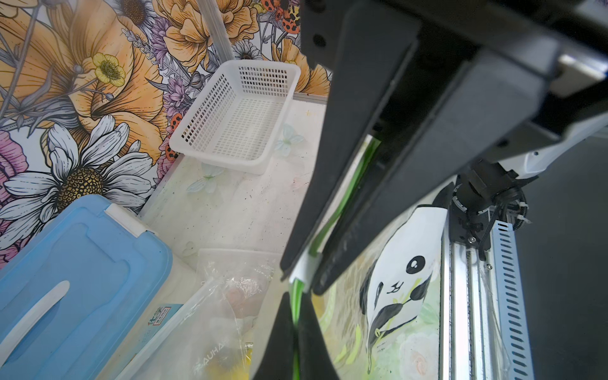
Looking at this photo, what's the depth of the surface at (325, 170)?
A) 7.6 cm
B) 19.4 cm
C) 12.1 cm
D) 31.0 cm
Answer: A
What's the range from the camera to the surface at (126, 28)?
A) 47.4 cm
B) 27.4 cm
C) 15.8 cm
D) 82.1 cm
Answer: A
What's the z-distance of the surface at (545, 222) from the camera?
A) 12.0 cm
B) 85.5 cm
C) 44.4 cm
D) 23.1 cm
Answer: C
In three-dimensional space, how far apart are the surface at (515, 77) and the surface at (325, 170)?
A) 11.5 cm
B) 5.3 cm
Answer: B
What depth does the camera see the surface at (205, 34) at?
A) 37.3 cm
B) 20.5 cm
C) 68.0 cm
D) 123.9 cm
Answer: C
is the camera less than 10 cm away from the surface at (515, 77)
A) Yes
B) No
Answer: A
